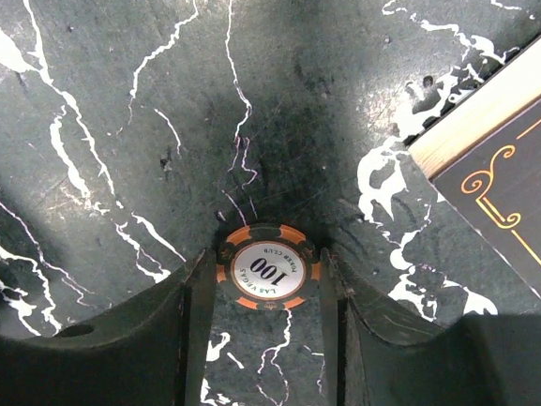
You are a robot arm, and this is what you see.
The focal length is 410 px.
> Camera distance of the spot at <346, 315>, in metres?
It's about 0.085 metres away.
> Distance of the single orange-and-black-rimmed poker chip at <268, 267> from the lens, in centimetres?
15.1 centimetres or so.
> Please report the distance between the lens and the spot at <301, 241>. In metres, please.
Depth: 0.145 metres.
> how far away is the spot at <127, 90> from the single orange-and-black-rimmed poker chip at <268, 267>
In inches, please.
That's roughly 3.0 inches.
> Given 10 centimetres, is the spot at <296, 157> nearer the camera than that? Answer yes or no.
no
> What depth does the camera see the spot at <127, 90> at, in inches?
Depth: 5.0 inches.
